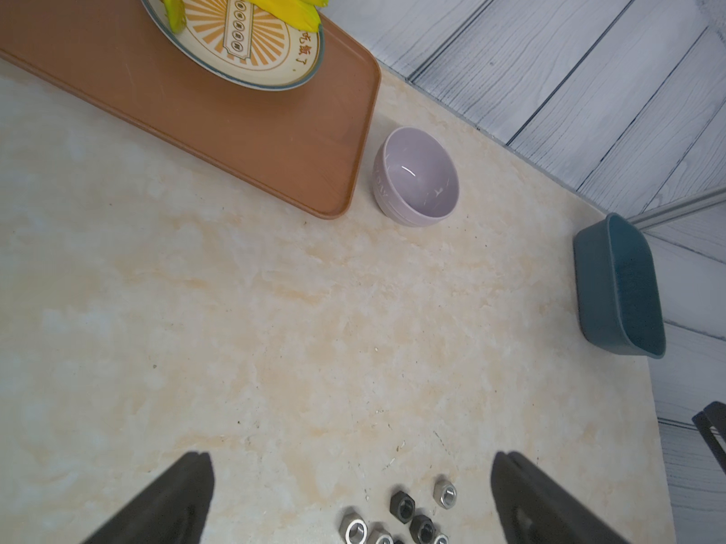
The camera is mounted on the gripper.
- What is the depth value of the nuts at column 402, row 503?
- Its depth is about 12.8 inches.
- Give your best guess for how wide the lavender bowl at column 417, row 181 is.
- Roughly 4.6 inches.
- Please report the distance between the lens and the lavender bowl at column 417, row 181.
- Around 15.9 inches.
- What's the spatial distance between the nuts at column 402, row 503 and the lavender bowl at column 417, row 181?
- 14.1 inches
